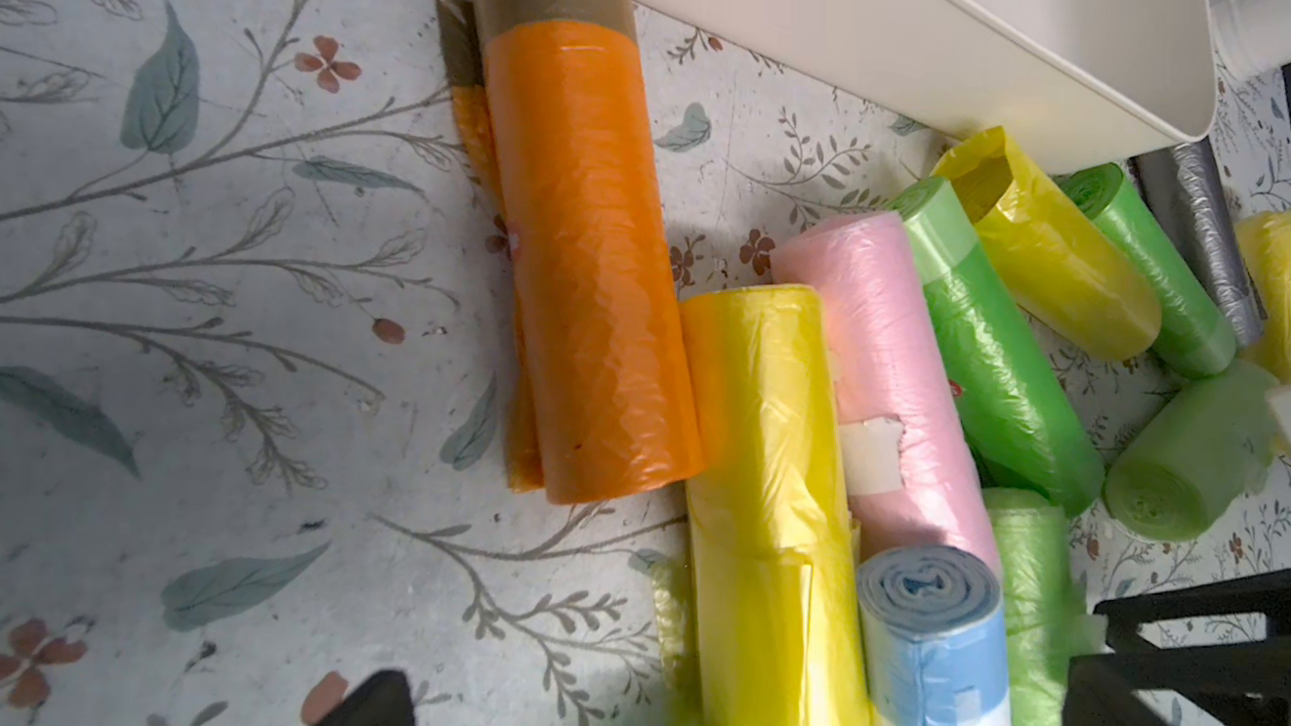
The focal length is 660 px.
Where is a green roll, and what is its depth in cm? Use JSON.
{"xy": [1028, 441], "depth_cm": 26.8}
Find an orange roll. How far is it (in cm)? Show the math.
Location: (599, 311)
Opposite edges: (505, 216), (657, 192)
Span in pixels = √((657 - 505)² + (216 - 192)²) = 154 px
Actual span ≈ 4.1 cm
Depth = focal length · actual span / span in pixels = 660 · 4.1 / 154 = 17.6 cm
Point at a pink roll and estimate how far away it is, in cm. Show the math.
Location: (911, 478)
Opposite edges: (830, 220), (925, 545)
Span in pixels = √((925 - 830)² + (545 - 220)²) = 339 px
Actual span ≈ 10.5 cm
Depth = focal length · actual span / span in pixels = 660 · 10.5 / 339 = 20.4 cm
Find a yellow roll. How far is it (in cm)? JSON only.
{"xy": [1074, 282], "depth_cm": 29.7}
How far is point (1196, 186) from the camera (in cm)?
40.6
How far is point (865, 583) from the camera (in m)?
0.203
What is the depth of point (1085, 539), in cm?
34.3
